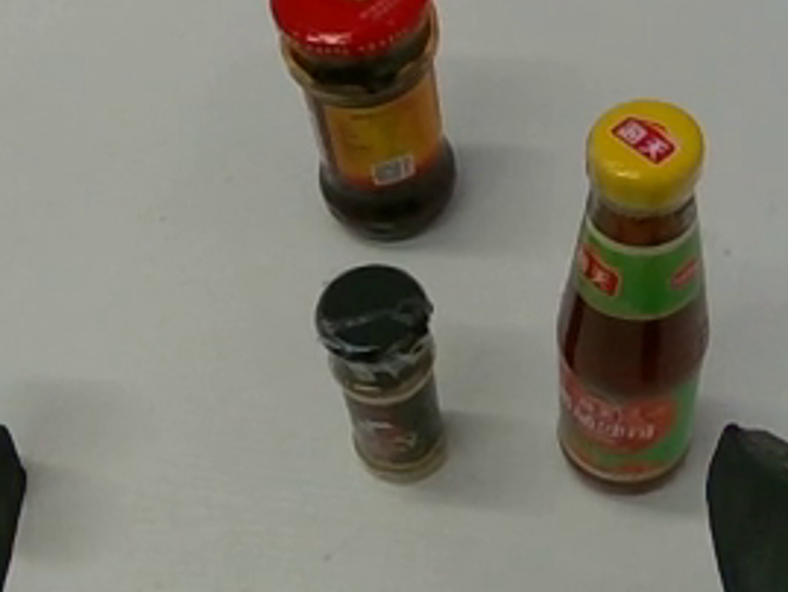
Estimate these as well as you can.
Between the yellow-capped sauce bottle at (637, 326) and the red-lidded jar at (350, 4), the greater distance from the camera belongs to the red-lidded jar.
The real-world width of the black-capped spice jar at (376, 312) is close to 0.035 m.
